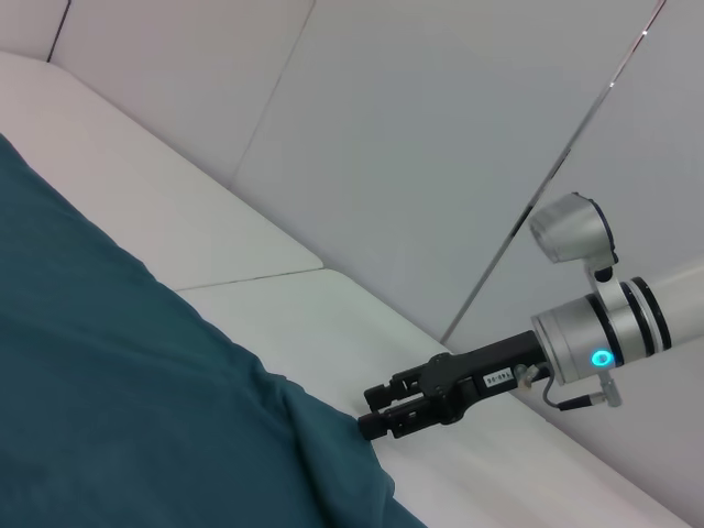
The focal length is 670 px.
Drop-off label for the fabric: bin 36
how far is the point at 111,396 from the spot at 351,218 in real life
Give it in cm.

They're about 50.4cm apart.

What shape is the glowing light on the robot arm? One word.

ring

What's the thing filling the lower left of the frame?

dark teal cloth

State how much farther from the camera the spot at 351,218 is than the spot at 670,307. Give it in cm.

The spot at 351,218 is 43.4cm farther back.

Tell me the distance from the viewpoint to the point at 111,396. Give it in cm.

It's roughly 44.1cm from the lens.

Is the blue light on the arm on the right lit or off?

lit

how far away is the spot at 370,184 from the camera in this shot
Give it in cm.

Approximately 87.6cm.

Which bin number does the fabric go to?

The fabric goes to bin 36.

